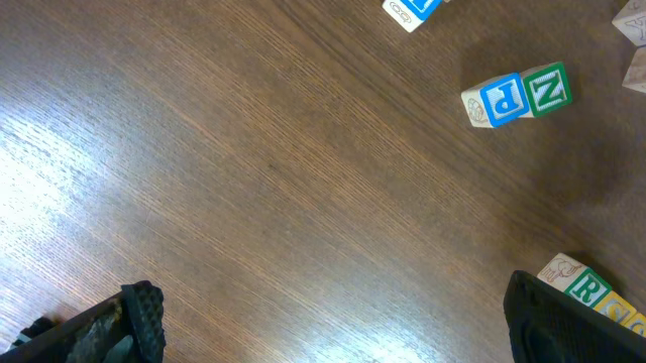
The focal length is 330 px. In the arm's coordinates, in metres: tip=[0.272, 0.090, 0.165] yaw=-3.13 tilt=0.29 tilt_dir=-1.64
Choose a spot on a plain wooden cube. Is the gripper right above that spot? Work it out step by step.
Plain wooden cube: pixel (629, 21)
Going straight down, the gripper lands at: (316, 188)
Gap right in the picture ≈ 0.234 m
Gap up in the picture ≈ 0.129 m
Picture right, in the arm's axes = (cos(yaw), sin(yaw)) = (cos(-3.13), sin(-3.13)) = (-1.000, -0.012)
Picture up, in the arm's axes = (-sin(yaw), cos(yaw)) = (0.012, -1.000)
Move = gap right · picture right + gap up · picture up = 0.234 · (-1.000, -0.012) + 0.129 · (0.012, -1.000) = (-0.232, -0.132) m
Goal = tip + move = (0.272, 0.090) + (-0.232, -0.132) = (0.040, -0.042) m
Distance to move = √((-0.232)² + (-0.132)²) = 0.267 m
Lined up (within 0.02 m)? 0.267 ≥ 0.02, so no
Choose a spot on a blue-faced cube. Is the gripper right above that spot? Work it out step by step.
Blue-faced cube: pixel (407, 16)
Going straight down, the gripper lands at: (316, 188)
Gap right in the picture ≈ 0.063 m
Gap up in the picture ≈ 0.126 m
Picture right, in the arm's axes = (cos(yaw), sin(yaw)) = (cos(-3.13), sin(-3.13)) = (-1.000, -0.012)
Picture up, in the arm's axes = (-sin(yaw), cos(yaw)) = (0.012, -1.000)
Move = gap right · picture right + gap up · picture up = 0.063 · (-1.000, -0.012) + 0.126 · (0.012, -1.000) = (-0.061, -0.127) m
Goal = tip + move = (0.272, 0.090) + (-0.061, -0.127) = (0.211, -0.037) m
Distance to move = √((-0.061)² + (-0.127)²) = 0.141 m
Lined up (within 0.02 m)? 0.141 ≥ 0.02, so no
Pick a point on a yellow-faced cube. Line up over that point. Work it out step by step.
Yellow-faced cube: pixel (613, 307)
Going straight down, the gripper lands at: (316, 188)
Gap right in the picture ≈ 0.240 m
Gap up in the picture ≈ -0.092 m
Picture right, in the arm's axes = (cos(yaw), sin(yaw)) = (cos(-3.13), sin(-3.13)) = (-1.000, -0.012)
Picture up, in the arm's axes = (-sin(yaw), cos(yaw)) = (0.012, -1.000)
Move = gap right · picture right + gap up · picture up = 0.240 · (-1.000, -0.012) + (-0.092) · (0.012, -1.000) = (-0.241, 0.089) m
Goal = tip + move = (0.272, 0.090) + (-0.241, 0.089) = (0.031, 0.179) m
Distance to move = √((-0.241)² + 0.089²) = 0.257 m
Already lined up (within 0.02 m)? 0.257 ≥ 0.02, so no
